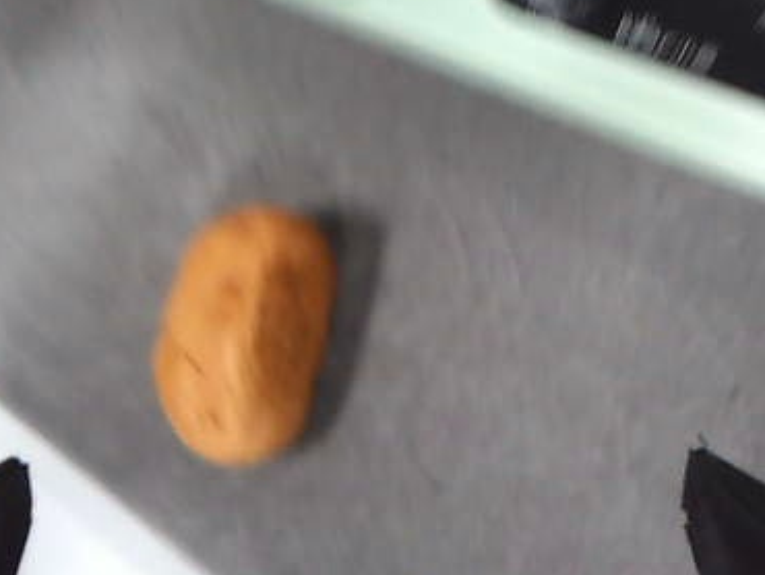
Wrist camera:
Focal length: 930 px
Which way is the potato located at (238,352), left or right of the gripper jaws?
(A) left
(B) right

A

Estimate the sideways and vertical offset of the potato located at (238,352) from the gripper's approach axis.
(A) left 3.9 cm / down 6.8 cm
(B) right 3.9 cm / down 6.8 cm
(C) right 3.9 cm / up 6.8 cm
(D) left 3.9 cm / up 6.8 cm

A

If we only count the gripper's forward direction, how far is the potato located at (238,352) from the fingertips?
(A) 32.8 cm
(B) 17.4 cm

B

